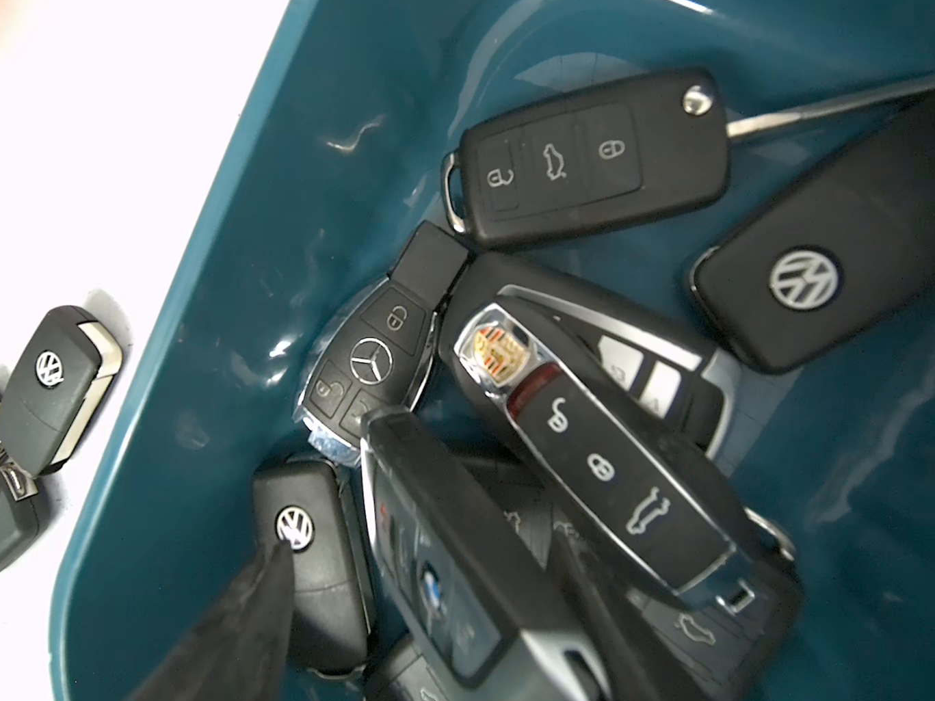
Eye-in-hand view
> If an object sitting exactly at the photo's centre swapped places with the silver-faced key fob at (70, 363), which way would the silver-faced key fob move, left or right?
right
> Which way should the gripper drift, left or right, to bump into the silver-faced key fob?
left
